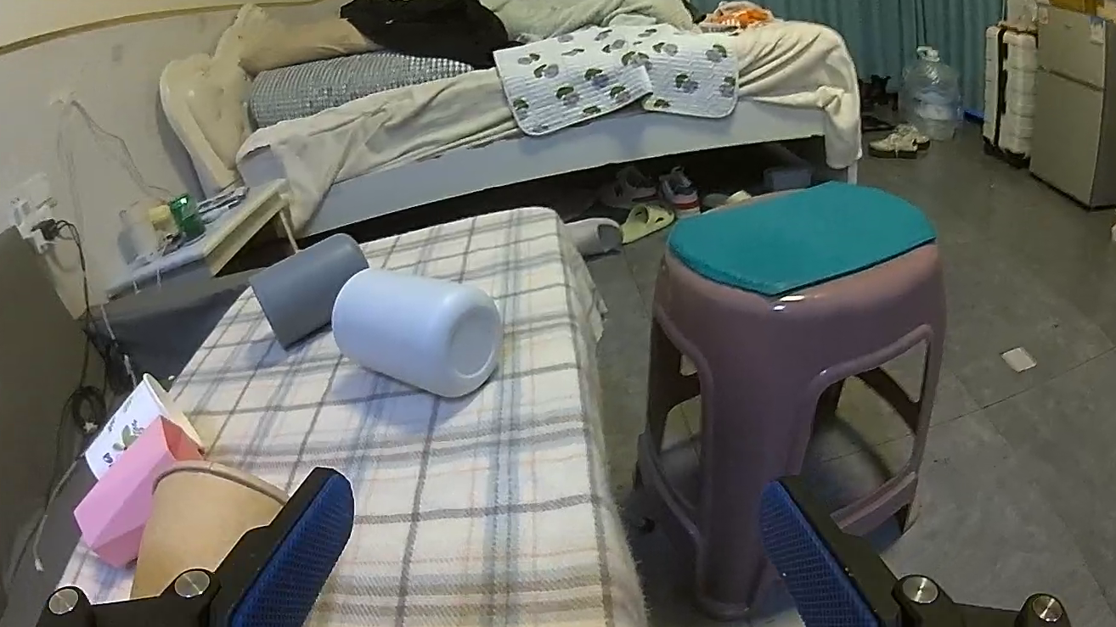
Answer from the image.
Prompt: To spot the grey tube-like cup near the beginning of an edge-to-edge sweep of the photo, should the sweep begin at the left or right edge?
Response: left

Prompt: Which side of the grey tube-like cup do I nudge, right or left, so it ends up closer to the middle of the image?
Response: left

